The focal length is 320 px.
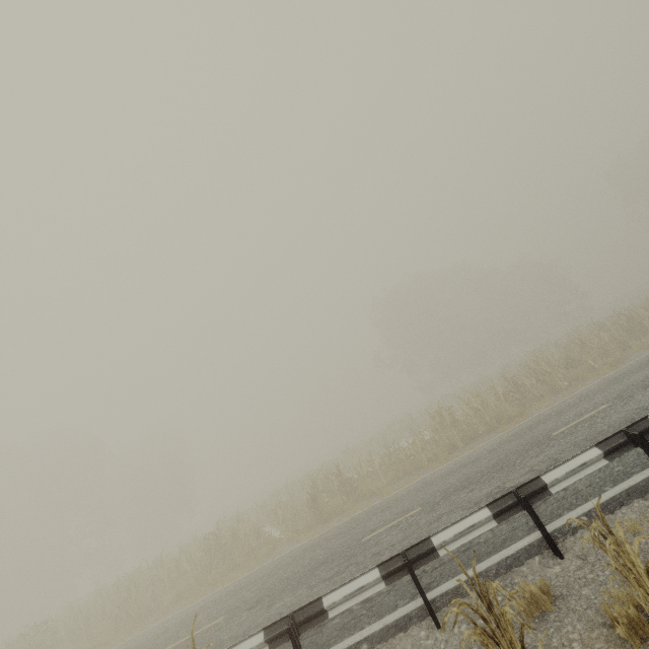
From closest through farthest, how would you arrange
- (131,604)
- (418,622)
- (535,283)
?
(418,622) → (131,604) → (535,283)

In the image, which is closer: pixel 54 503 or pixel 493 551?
pixel 493 551

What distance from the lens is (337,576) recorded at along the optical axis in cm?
729

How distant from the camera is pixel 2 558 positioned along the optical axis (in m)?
32.6

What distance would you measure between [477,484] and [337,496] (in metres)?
8.53

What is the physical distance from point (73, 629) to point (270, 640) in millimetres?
17150

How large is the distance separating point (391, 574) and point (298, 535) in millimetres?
10668

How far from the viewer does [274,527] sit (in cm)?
2036

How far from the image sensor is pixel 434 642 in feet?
14.4

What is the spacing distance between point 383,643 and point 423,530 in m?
2.79

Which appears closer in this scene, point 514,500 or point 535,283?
point 514,500

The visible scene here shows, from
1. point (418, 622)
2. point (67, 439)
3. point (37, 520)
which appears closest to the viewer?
point (418, 622)

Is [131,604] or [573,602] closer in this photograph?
[573,602]

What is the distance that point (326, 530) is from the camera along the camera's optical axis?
39.0ft

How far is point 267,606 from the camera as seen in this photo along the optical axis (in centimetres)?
766

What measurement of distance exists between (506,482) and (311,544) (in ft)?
22.7

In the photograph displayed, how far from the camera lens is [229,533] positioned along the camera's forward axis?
1477cm

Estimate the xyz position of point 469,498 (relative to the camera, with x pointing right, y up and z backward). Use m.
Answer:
(3.41, -4.11, -7.66)

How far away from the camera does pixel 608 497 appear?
204 inches

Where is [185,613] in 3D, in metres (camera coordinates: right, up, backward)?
(-4.69, -9.70, -10.91)
